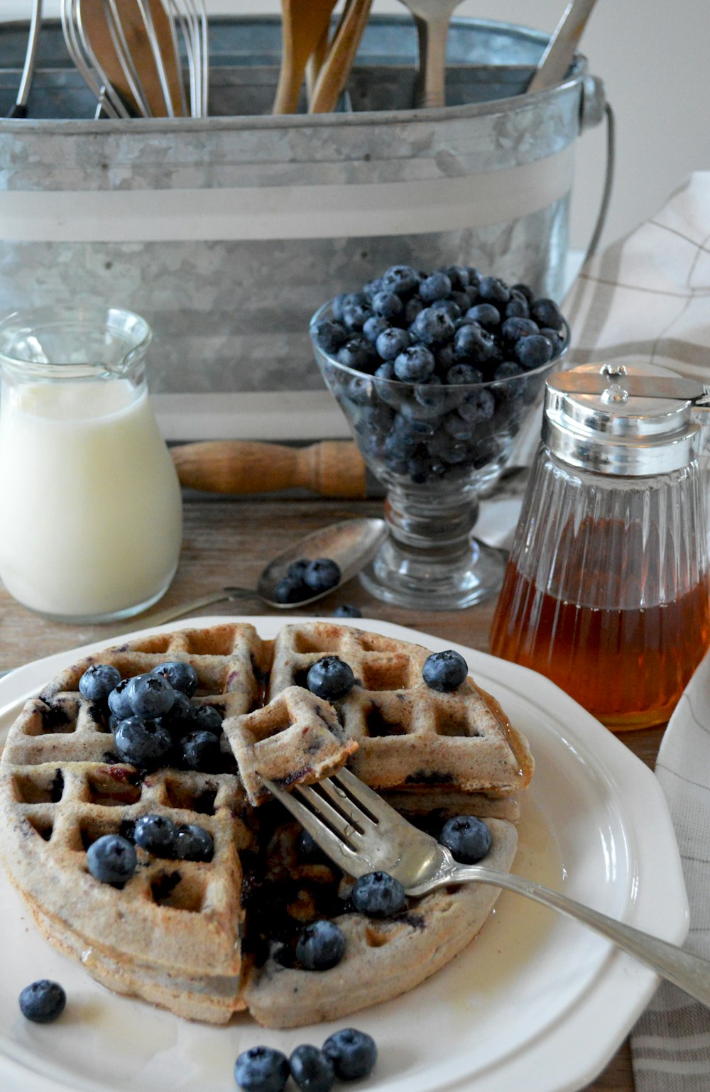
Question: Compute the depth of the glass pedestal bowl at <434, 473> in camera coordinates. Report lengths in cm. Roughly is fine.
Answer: Maybe 64 cm.

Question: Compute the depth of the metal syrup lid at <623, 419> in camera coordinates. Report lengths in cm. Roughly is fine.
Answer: Maybe 54 cm.

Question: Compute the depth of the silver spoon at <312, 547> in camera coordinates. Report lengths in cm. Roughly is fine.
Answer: Maybe 69 cm.

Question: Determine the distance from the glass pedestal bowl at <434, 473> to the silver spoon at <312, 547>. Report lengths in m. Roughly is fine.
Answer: About 0.07 m, straight-line.

